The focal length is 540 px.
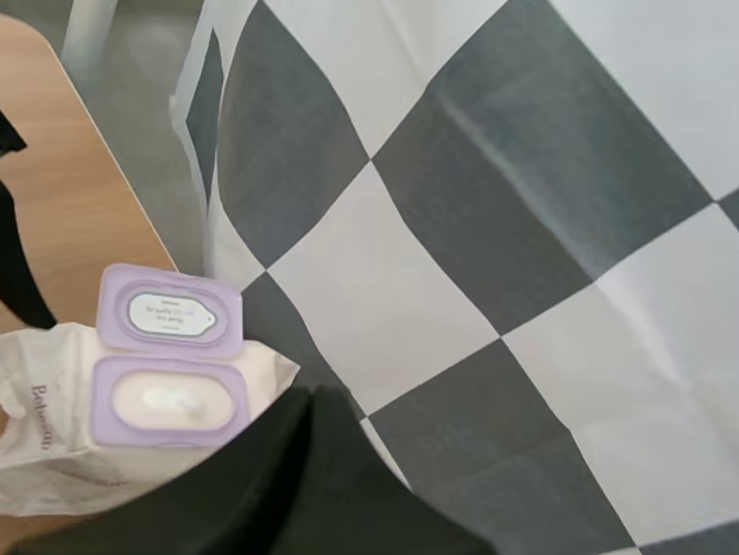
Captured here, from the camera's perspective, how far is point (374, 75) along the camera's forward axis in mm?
358

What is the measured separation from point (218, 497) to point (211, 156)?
0.461 m

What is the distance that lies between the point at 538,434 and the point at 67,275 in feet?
1.307

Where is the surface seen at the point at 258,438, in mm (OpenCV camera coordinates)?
(-18, 26, 88)

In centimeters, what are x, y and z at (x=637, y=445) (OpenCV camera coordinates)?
(16.0, 10.0, 31.9)

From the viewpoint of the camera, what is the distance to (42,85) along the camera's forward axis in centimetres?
53.4

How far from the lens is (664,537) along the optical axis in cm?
31.9

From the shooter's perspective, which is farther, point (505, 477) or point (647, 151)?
point (505, 477)

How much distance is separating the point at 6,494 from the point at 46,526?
3.9cm

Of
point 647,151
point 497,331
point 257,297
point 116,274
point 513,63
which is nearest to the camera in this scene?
point 647,151

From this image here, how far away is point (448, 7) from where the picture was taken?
1.010ft

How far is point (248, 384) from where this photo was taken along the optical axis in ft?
1.406

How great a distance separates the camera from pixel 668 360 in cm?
29.6

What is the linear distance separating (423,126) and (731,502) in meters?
0.279

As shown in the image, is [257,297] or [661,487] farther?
[257,297]

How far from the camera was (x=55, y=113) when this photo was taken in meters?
0.527

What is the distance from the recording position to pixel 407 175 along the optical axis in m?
0.366

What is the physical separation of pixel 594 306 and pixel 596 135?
3.87 inches

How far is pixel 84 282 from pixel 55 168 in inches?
4.77

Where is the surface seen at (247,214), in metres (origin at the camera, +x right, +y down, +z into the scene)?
(-0.105, -0.055, 0.468)

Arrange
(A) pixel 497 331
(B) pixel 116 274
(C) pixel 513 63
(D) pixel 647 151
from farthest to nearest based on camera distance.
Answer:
(B) pixel 116 274 > (A) pixel 497 331 > (C) pixel 513 63 > (D) pixel 647 151

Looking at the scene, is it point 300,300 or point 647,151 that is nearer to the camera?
point 647,151

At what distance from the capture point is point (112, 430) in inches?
14.14
